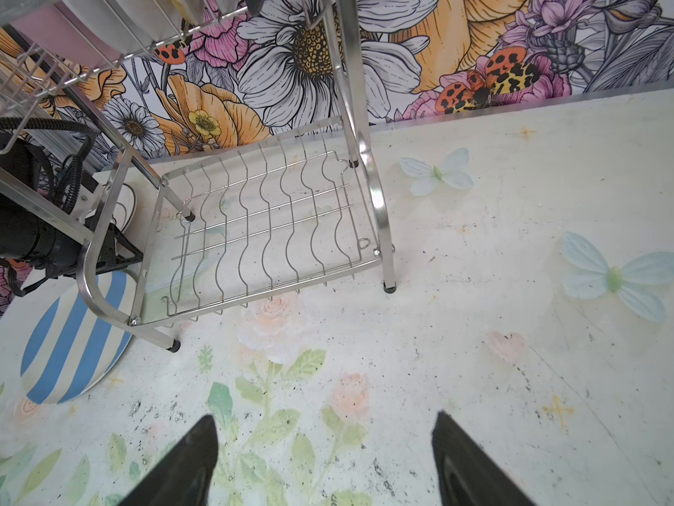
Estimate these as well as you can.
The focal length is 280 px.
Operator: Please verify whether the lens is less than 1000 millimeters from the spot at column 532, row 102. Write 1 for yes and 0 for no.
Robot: 1
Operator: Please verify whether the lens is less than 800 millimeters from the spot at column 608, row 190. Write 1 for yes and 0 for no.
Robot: 1
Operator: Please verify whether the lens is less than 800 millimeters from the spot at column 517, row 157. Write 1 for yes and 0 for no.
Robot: 1
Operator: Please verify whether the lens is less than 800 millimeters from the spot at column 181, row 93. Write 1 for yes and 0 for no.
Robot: 1
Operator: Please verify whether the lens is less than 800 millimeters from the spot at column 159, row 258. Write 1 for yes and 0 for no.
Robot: 1
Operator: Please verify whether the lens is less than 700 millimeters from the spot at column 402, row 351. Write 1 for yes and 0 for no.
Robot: 1
